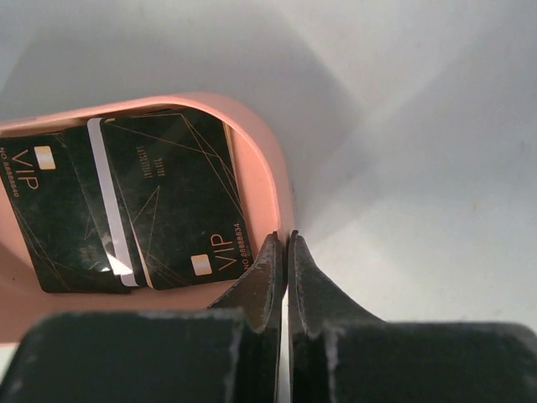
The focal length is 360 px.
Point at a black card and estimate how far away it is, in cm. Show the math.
Pixel: (70, 259)
Edge pixels: (17, 136), (86, 292)
Size in the image = √((86 - 17)² + (292 - 136)²) = 171 px
Actual size ≈ 8.4 cm
Distance from the camera = focal length × actual size / size in the image = 360 × 8.4 / 171 = 17.7 cm
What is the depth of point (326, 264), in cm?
18.2
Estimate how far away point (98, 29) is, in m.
0.16
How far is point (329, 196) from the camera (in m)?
0.17
